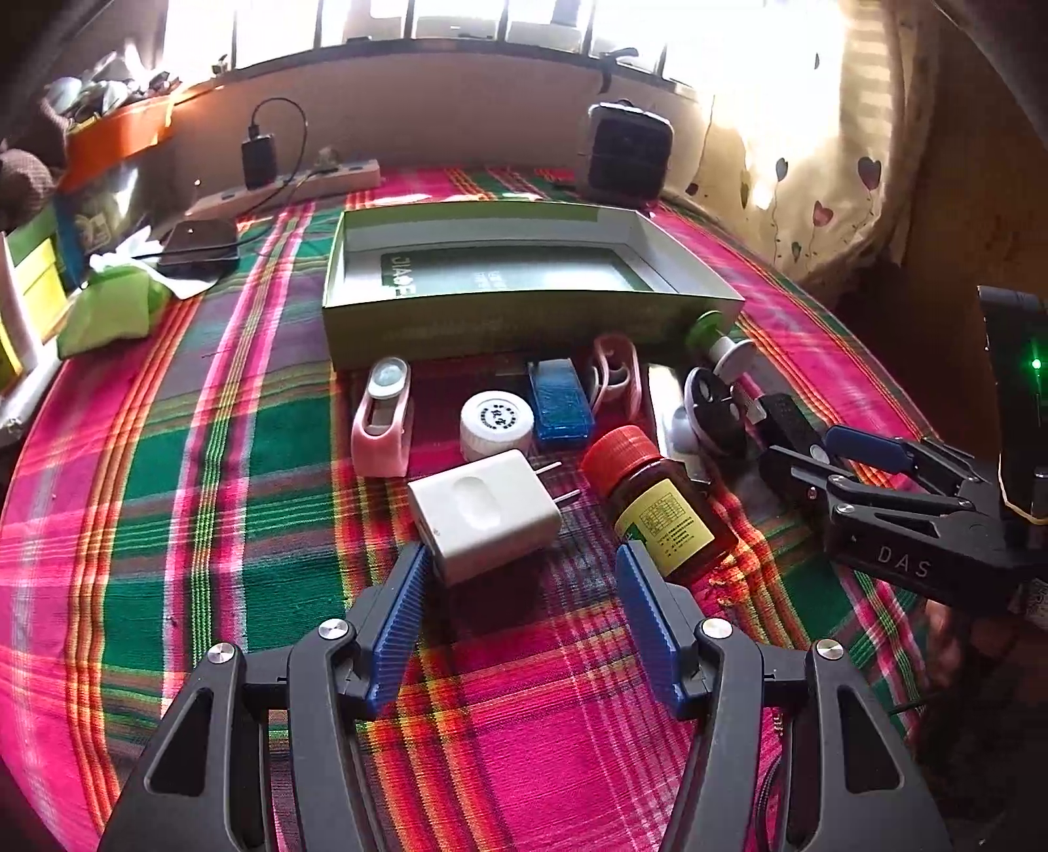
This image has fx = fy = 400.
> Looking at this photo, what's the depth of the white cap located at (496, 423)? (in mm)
144
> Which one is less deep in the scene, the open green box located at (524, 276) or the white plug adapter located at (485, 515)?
white plug adapter
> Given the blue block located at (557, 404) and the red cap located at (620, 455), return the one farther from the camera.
blue block
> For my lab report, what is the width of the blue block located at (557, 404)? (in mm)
23
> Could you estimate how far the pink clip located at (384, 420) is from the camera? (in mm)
141
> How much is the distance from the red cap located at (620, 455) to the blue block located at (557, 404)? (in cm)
3.9
